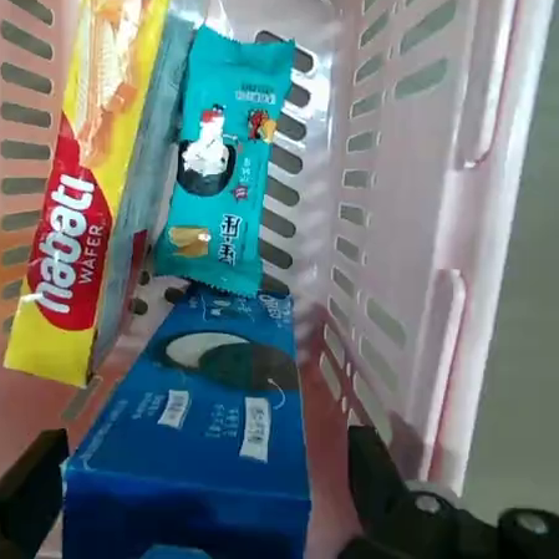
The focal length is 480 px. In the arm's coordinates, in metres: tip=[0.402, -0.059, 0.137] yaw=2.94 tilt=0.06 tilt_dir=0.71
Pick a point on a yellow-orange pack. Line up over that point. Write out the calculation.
Yellow-orange pack: at (93, 198)
Where the gripper would land: (213, 431)
Offset right in the picture ~ -0.047 m
Offset up in the picture ~ 0.073 m
Picture right, in the arm's axes = (cos(yaw), sin(yaw)) = (cos(2.94), sin(2.94)) = (-0.980, 0.200)
Picture up, in the arm's axes = (-sin(yaw), cos(yaw)) = (-0.200, -0.980)
Move = offset right * picture right + offset up * picture up = -0.047 * (-0.980, 0.200) + 0.073 * (-0.200, -0.980) = (0.031, -0.081) m
New position = tip + move = (0.402, -0.059) + (0.031, -0.081) = (0.433, -0.140) m
Length of the move = sqrt(0.031**2 + (-0.081)**2) = 0.087 m
Lined up before moving (within 0.02 m)? 0.087 >= 0.02, so no
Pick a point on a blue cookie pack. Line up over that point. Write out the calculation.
Blue cookie pack: at (194, 435)
Where the gripper would land: (213, 431)
Offset right in the picture ~ -0.002 m
Offset up in the picture ~ 0.013 m
Picture right, in the arm's axes = (cos(yaw), sin(yaw)) = (cos(2.94), sin(2.94)) = (-0.980, 0.200)
Picture up, in the arm's axes = (-sin(yaw), cos(yaw)) = (-0.200, -0.980)
Move = offset right * picture right + offset up * picture up = -0.002 * (-0.980, 0.200) + 0.013 * (-0.200, -0.980) = (-0.001, -0.013) m
New position = tip + move = (0.402, -0.059) + (-0.001, -0.013) = (0.401, -0.072) m
Length of the move = sqrt((-0.001)**2 + (-0.013)**2) = 0.013 m
Lined up before moving (within 0.02 m)? 0.013 < 0.02, so yes
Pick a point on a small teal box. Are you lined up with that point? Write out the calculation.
Small teal box: at (222, 159)
Where the gripper would land: (213, 431)
Offset right in the picture ~ -0.003 m
Offset up in the picture ~ 0.089 m
Picture right, in the arm's axes = (cos(yaw), sin(yaw)) = (cos(2.94), sin(2.94)) = (-0.980, 0.200)
Picture up, in the arm's axes = (-sin(yaw), cos(yaw)) = (-0.200, -0.980)
Move = offset right * picture right + offset up * picture up = -0.003 * (-0.980, 0.200) + 0.089 * (-0.200, -0.980) = (-0.015, -0.088) m
New position = tip + move = (0.402, -0.059) + (-0.015, -0.088) = (0.387, -0.147) m
Length of the move = sqrt((-0.015)**2 + (-0.088)**2) = 0.089 m
Lined up (within 0.02 m)? 0.089 >= 0.02, so no
